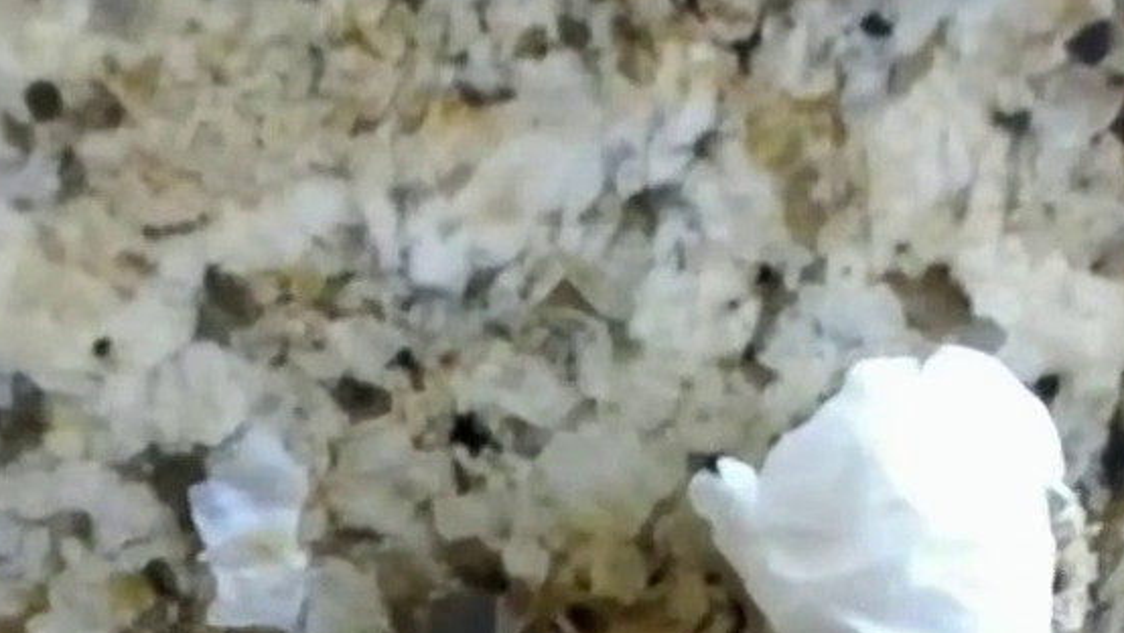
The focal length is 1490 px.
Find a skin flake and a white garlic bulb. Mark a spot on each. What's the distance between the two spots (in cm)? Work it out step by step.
Skin flake: pixel (258, 534), depth: about 20.0 cm
White garlic bulb: pixel (922, 573), depth: about 16.8 cm
Gap in the image plane: about 8.3 cm
Depth gap = 20.0 - 16.8 = 3.2 cm
Distance = sqrt(gap in the image plane^2 + depth gap^2) = sqrt(8.3^2 + 3.2^2) = 8.9 cm
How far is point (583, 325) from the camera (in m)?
0.196
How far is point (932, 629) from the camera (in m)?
0.170
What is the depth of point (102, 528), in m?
0.199
